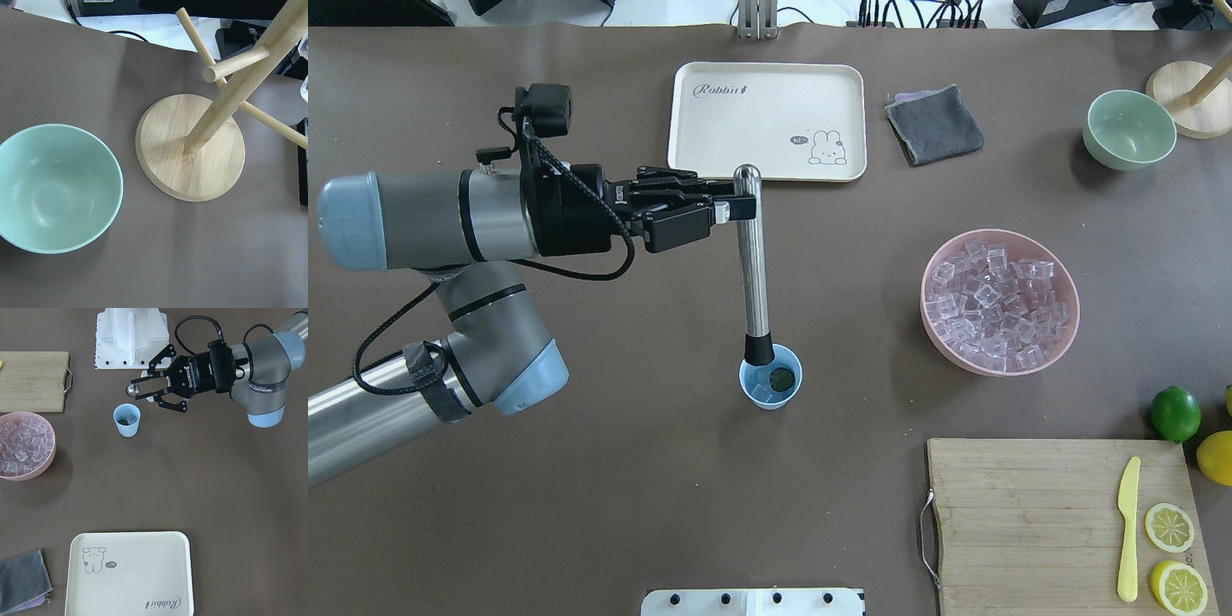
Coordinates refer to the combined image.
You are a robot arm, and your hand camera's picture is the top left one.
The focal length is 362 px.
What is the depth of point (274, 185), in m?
0.500
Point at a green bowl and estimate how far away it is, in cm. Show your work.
Pixel: (52, 188)
Opposite edges: (51, 124), (51, 254)
Size in pixels = 254 - 124 = 130 px
Real size: about 13.3 cm
Depth = focal length * real size / size in pixels = 362 * 13.3 / 130 = 37.0 cm
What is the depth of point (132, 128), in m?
0.468
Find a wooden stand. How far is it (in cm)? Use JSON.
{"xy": [190, 147], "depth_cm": 45.4}
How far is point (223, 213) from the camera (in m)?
0.464
